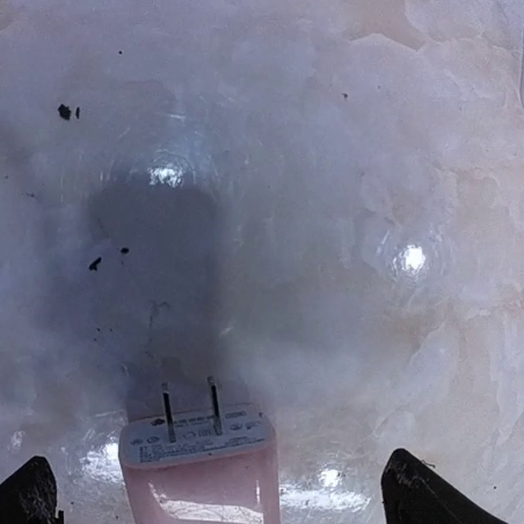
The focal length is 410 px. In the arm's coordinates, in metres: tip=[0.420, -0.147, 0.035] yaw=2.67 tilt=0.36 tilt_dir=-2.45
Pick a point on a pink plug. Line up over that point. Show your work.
Pink plug: pixel (201, 473)
Spot straight below the gripper: (218, 478)
Error right in the image: about -0.004 m
Error up in the image: about 0.002 m
Image right, in the arm's axes = (cos(yaw), sin(yaw)) = (cos(2.67), sin(2.67)) = (-0.891, 0.454)
Image up, in the arm's axes = (-sin(yaw), cos(yaw)) = (-0.454, -0.891)
Move = error right * image right + error up * image up = -0.004 * (-0.891, 0.454) + 0.002 * (-0.454, -0.891) = (0.003, -0.004) m
New position = tip + move = (0.420, -0.147) + (0.003, -0.004) = (0.423, -0.151) m
Length of the move = sqrt(0.003^2 + (-0.004)^2) = 0.005 m
Lined up before the move (within 0.02 m)? 0.005 < 0.02, so yes
